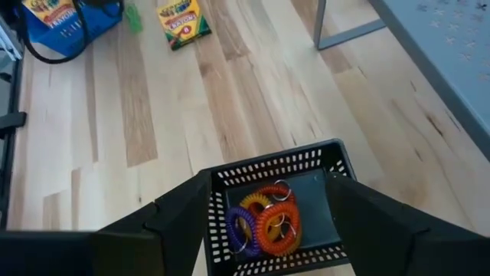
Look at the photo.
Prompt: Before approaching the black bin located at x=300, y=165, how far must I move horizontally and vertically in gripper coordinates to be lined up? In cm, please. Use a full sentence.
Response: The sideways and vertical offset from the gripper's axis to the black bin located at x=300, y=165 is 5.2cm right and 7.2cm down.

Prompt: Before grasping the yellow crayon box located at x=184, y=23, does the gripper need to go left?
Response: yes

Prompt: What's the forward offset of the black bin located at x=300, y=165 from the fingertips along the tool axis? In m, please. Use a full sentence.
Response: Counting only the direction the gripper points, the black bin located at x=300, y=165 is ahead of the jaw tips by 0.161m.

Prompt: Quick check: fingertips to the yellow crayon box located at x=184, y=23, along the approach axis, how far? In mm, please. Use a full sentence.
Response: In the gripper's forward direction, the gap from the tips to the yellow crayon box located at x=184, y=23 measures 362mm.

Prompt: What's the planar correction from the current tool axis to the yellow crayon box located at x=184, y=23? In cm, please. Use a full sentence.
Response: Aligning the claw with the yellow crayon box located at x=184, y=23 in the gripper frame takes 11.3cm left and 9.1cm up.

